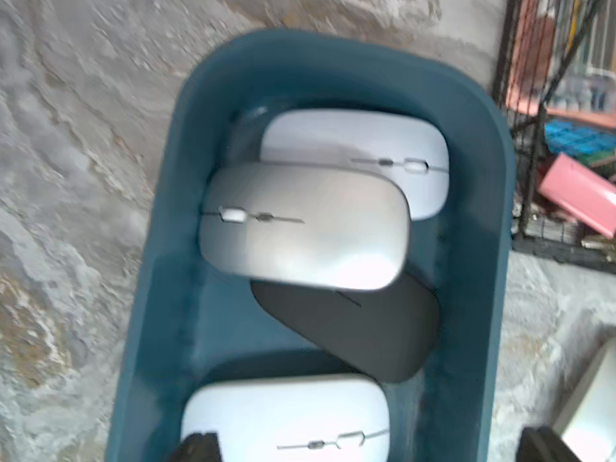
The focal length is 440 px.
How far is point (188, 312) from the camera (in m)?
0.241
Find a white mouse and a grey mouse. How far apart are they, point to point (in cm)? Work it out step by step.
White mouse: at (303, 430), depth ≈ 23.1 cm
Grey mouse: at (294, 225), depth ≈ 21.8 cm
Difference across the image ≈ 10.1 cm
Depth difference = 23.1 − 21.8 = 1.3 cm
Distance = √(difference across the image² + depth difference²) = √(10.1² + 1.3²) = 10.2 cm
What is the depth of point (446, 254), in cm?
26.8
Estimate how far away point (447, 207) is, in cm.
27.1
